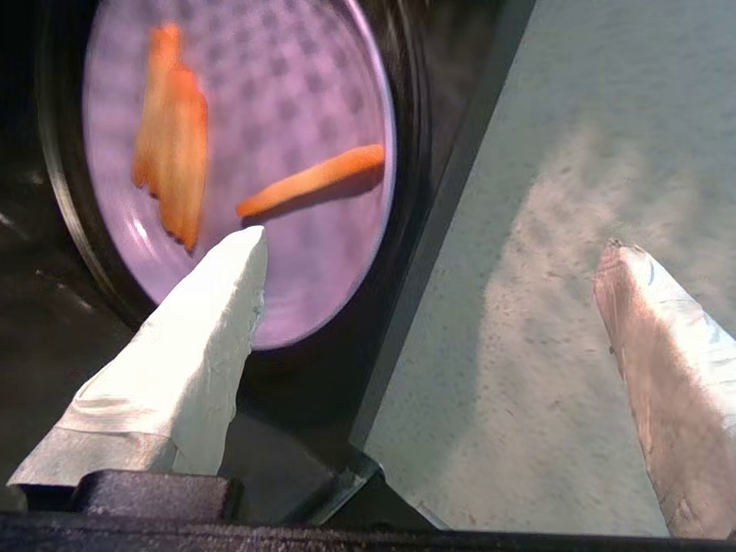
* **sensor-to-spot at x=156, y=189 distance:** 11.5 in.
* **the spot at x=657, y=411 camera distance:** 3.7 in.
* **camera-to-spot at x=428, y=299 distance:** 11.0 in.
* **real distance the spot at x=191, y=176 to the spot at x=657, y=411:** 10.0 in.
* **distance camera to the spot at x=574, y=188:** 9.0 in.
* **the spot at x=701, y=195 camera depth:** 8.0 in.
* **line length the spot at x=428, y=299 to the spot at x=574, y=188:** 3.8 in.
